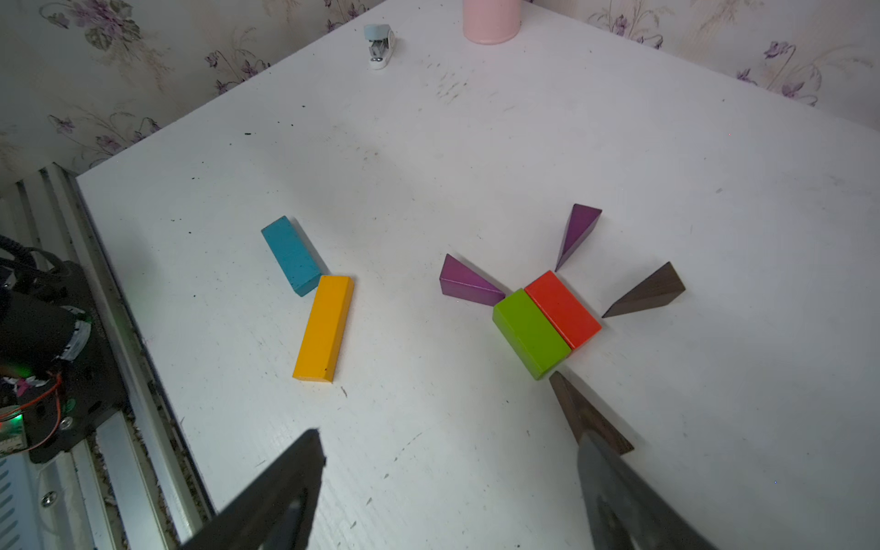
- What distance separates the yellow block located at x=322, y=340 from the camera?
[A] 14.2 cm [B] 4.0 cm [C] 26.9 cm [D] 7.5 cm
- [C] 26.9 cm
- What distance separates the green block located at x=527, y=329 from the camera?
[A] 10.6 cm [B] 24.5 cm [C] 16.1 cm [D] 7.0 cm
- [B] 24.5 cm
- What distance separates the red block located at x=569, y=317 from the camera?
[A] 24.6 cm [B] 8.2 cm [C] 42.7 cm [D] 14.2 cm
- [A] 24.6 cm
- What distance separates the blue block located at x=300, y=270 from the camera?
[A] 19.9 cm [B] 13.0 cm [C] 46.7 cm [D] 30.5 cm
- [D] 30.5 cm
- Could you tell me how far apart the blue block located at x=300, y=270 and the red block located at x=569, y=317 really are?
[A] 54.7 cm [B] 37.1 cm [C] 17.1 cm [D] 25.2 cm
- [D] 25.2 cm
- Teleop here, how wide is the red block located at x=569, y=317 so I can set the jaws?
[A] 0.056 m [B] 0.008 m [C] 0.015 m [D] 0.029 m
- [D] 0.029 m
